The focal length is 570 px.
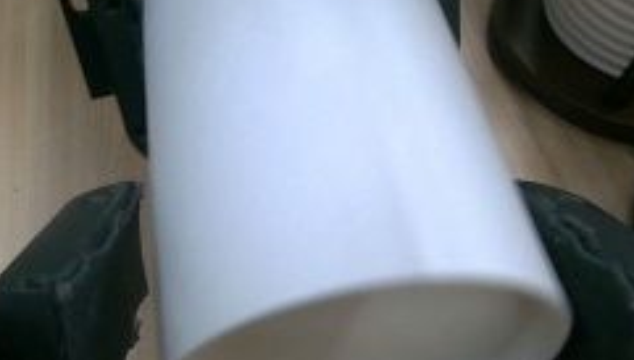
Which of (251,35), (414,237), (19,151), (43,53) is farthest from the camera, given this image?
(43,53)

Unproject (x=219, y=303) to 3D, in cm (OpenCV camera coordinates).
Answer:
(-1.2, 1.5, 7.1)

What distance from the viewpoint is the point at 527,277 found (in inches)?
2.55

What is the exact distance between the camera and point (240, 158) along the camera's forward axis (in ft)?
0.254

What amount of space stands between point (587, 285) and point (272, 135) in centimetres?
4.5

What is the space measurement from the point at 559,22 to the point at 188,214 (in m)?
0.179

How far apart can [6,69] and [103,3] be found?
150 millimetres

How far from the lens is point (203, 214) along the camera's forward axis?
0.077m

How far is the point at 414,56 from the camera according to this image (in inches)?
3.43

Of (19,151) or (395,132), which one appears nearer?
(395,132)

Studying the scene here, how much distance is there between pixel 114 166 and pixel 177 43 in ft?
0.422

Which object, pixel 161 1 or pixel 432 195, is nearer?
pixel 432 195

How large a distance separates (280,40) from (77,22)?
56mm

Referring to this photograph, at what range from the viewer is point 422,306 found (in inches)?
2.44

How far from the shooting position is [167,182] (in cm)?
8.5

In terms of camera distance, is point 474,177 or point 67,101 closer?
point 474,177

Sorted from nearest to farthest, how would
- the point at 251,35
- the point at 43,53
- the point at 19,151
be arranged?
the point at 251,35
the point at 19,151
the point at 43,53

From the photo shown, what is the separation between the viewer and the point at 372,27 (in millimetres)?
87

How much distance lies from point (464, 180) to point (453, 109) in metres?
0.011

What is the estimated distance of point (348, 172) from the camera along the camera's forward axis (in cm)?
7.4

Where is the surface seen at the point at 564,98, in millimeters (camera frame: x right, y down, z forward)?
(85, -28, 204)

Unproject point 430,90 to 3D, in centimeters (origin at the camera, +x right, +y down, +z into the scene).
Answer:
(1.5, -1.2, 7.6)

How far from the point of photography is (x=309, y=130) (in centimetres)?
7.7
